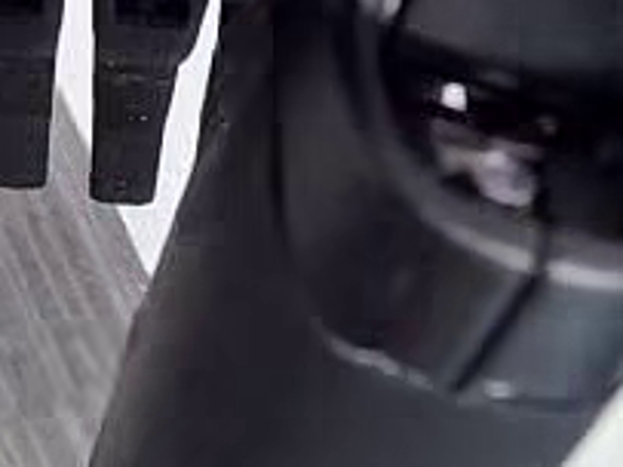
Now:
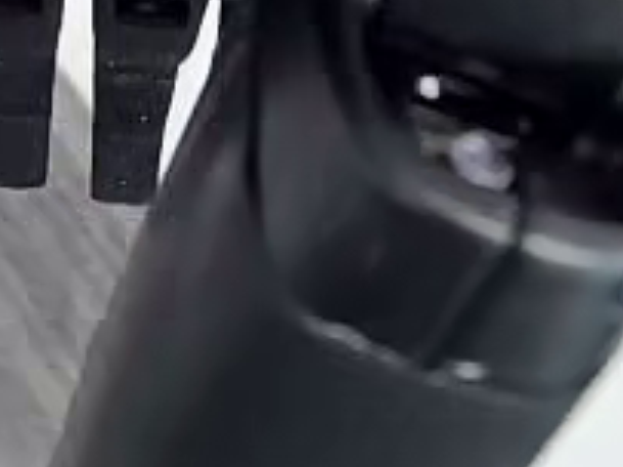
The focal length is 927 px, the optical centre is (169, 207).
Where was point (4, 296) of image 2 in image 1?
out of view
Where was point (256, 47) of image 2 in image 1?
on the gripper
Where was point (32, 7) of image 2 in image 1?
on the gripper
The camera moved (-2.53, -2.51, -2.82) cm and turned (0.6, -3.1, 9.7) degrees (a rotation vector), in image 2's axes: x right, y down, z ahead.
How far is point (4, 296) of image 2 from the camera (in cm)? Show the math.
Match in image 1: out of view, so can't triangulate
Estimated depth ≈ 71.4 cm
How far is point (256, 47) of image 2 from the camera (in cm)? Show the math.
Match in image 1: it moves with the camera, so can't triangulate
Estimated depth ≈ 6.0 cm
